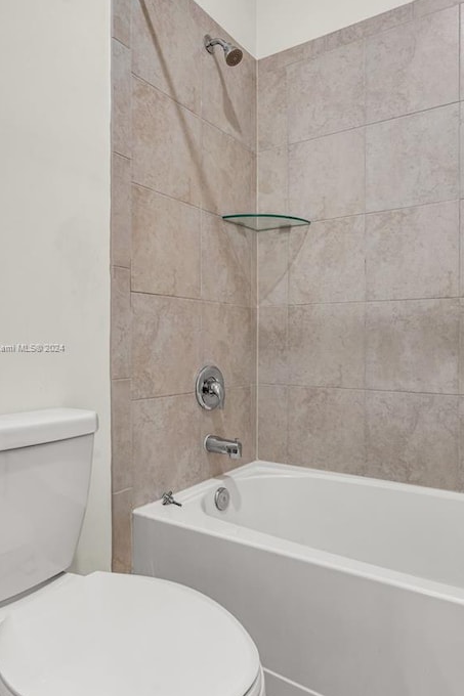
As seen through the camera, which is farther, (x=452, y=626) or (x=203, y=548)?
(x=203, y=548)

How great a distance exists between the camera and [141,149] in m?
1.55

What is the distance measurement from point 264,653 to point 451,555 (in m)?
0.70

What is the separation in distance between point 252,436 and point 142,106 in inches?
52.1

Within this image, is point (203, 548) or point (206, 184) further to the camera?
point (206, 184)

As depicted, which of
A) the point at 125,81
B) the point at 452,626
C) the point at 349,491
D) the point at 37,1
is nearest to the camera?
the point at 452,626

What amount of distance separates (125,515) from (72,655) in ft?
2.21

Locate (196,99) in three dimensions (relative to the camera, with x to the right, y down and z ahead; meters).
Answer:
(-0.13, -0.90, 1.77)

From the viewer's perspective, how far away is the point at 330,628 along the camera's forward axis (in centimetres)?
117

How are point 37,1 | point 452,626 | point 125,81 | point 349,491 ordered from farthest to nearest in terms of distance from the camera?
point 349,491
point 125,81
point 37,1
point 452,626

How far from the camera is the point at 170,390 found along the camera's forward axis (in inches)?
65.4

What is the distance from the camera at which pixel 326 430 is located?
192 centimetres

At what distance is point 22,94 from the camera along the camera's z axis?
1216 millimetres

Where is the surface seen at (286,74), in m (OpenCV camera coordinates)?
(0.23, -1.14, 2.01)

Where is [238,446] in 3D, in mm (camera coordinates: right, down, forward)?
(25, 350, 1720)

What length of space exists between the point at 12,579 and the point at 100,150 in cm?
112

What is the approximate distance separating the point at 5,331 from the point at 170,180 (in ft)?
2.55

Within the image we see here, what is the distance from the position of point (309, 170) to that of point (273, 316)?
24.1 inches

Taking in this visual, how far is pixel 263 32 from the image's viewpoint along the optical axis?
2.08 metres

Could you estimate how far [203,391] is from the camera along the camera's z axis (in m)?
1.79

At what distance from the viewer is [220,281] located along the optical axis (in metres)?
1.89

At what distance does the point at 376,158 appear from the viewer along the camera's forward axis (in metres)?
1.78

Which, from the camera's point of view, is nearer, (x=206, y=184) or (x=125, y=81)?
(x=125, y=81)
